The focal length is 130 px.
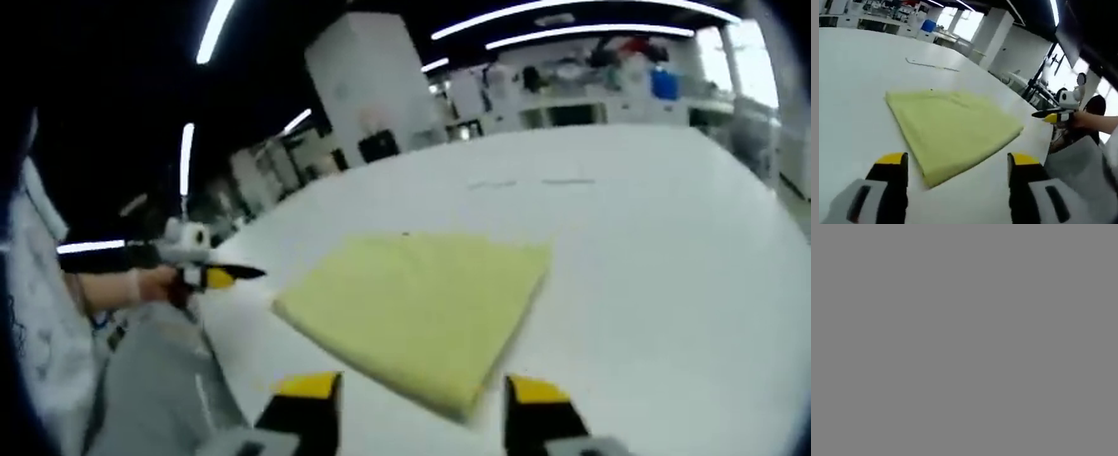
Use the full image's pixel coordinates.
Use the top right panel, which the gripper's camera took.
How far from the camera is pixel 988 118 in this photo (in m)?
0.385

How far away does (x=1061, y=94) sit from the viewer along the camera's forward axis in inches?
15.42

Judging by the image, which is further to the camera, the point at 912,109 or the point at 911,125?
the point at 912,109

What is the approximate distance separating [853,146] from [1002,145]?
1.011ft

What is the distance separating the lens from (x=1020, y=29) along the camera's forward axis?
4.322 meters

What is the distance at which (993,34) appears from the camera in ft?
12.685

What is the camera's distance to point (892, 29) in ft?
6.195

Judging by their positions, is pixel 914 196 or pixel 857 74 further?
pixel 857 74

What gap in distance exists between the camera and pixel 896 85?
0.291 metres

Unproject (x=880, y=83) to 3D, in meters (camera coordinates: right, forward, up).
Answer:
(-0.219, 0.264, 0.067)

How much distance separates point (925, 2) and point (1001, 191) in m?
8.071

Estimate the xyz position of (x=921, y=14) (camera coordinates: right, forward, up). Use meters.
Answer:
(-0.878, 1.864, 1.874)

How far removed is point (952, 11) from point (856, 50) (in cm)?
726.8

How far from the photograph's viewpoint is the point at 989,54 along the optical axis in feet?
14.166

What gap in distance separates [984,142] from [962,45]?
9.343 feet

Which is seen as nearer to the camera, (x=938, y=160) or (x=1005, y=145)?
(x=938, y=160)

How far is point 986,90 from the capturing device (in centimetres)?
60.8

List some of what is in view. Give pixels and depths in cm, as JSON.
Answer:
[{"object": "folded yellow garment", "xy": [950, 129], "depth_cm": 26.7}]
